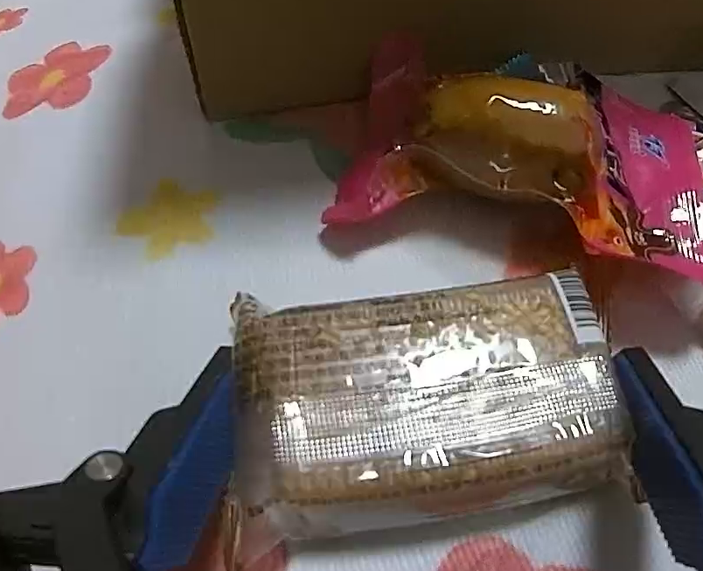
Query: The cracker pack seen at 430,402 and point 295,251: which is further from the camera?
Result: Point 295,251 is farther.
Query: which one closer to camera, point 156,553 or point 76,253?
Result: Point 156,553 is closest.
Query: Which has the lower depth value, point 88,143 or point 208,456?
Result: The nearer one is point 208,456.
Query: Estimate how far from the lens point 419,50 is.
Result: It's 0.161 meters away.
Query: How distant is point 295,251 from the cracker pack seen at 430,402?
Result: It's about 0.066 meters.
